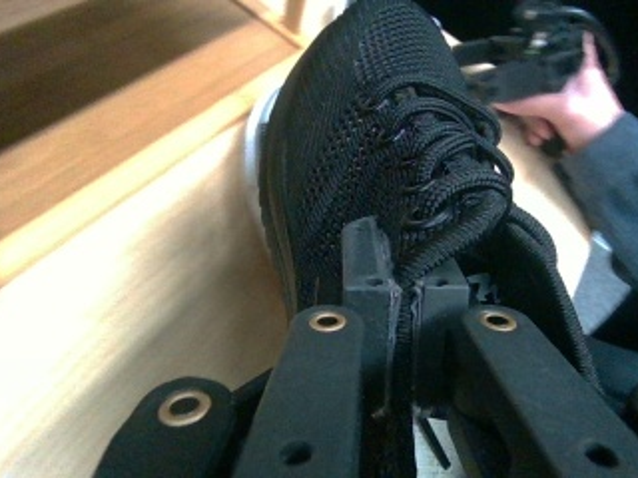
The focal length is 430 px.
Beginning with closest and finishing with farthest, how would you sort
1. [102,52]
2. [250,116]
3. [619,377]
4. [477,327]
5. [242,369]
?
[477,327]
[242,369]
[250,116]
[102,52]
[619,377]

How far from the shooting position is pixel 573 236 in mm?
384

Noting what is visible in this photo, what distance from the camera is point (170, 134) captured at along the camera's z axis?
1.085 ft

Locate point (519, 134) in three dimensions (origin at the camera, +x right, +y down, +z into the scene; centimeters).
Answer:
(20.9, -10.9, 43.6)

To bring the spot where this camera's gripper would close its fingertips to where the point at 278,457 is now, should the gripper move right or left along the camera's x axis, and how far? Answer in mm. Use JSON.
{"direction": "left", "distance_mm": 22}

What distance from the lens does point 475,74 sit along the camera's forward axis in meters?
0.348

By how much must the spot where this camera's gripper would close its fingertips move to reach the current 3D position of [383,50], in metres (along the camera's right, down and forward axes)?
(0.004, -0.068, 0.025)

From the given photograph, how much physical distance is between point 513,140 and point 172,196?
1.086 feet

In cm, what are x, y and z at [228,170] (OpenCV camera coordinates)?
(-6.9, -5.3, 33.7)

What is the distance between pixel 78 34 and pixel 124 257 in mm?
208

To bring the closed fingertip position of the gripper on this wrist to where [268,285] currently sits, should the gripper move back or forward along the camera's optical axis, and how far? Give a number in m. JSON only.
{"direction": "forward", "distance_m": 0.185}

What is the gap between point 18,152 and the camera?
0.303 m

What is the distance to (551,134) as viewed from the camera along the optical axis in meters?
0.409

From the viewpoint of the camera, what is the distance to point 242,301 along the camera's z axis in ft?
0.947

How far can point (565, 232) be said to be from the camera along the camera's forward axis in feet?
1.264

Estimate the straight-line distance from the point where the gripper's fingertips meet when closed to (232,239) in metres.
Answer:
0.211

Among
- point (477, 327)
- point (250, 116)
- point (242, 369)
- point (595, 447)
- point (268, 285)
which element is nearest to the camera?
point (595, 447)

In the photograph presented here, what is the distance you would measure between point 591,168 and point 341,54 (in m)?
0.330

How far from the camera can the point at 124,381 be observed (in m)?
0.253

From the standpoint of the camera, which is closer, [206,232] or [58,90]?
[206,232]

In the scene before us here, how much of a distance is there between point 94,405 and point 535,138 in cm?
43.0

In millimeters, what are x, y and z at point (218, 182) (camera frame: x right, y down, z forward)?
(-75, -42, 330)

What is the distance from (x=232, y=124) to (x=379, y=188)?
27.2 cm

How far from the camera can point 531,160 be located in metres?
0.422

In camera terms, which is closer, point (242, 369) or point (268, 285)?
point (242, 369)

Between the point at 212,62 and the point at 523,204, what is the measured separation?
307 millimetres

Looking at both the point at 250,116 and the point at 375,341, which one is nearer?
the point at 375,341
